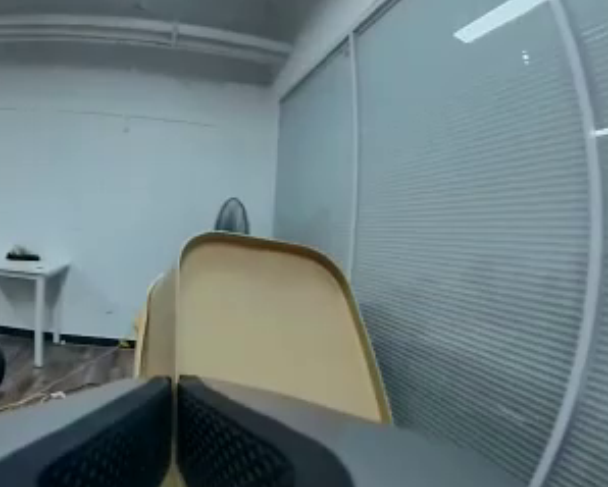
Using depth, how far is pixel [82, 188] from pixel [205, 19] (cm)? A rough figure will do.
Roughly 187 cm.
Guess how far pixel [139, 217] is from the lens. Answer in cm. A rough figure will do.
Roughly 232 cm.
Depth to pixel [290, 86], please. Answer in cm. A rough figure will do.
Roughly 242 cm.
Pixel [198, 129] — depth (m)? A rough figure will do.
Roughly 2.51 m.
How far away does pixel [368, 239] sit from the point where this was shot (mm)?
Roughly 1575 mm.
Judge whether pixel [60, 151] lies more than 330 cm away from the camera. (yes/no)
No.
